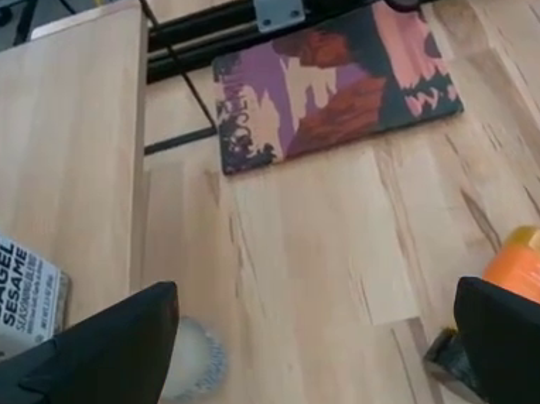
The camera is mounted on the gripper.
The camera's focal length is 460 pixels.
### Find the left/right offset of the orange bottle relative to the tips of the gripper. Report lengths in cm. Leave out the unit. Use signs: + is right.
14.1

### How far must I push the gripper forward so the fingertips line up with the orange bottle in cm? Leave out the unit.
15.1

